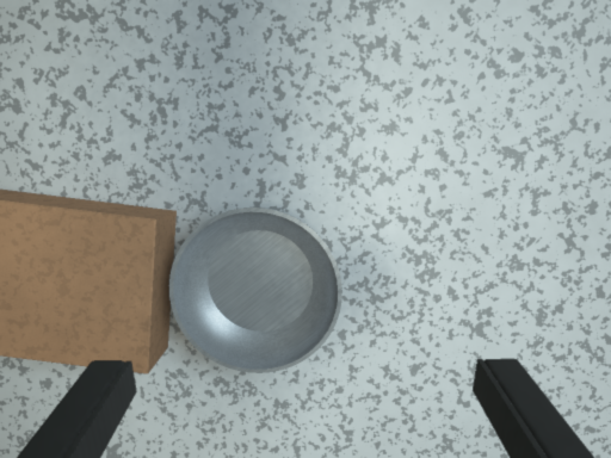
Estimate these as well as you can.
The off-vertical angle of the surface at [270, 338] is 54°.
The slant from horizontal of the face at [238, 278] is 0°.
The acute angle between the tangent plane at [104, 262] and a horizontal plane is 0°.
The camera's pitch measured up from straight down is 11°.
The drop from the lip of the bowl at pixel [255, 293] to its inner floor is 2.1cm.
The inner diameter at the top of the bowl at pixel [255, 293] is 9.1cm.
